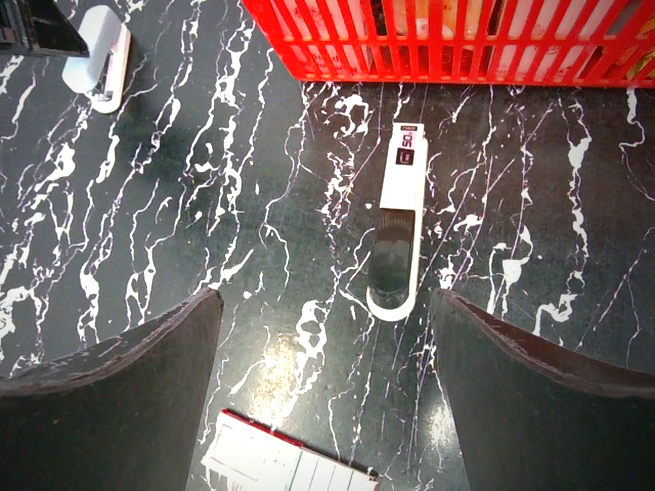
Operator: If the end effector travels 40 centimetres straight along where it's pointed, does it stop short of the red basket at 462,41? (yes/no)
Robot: No.
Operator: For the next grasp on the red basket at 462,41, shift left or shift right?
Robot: Confirmed: right.
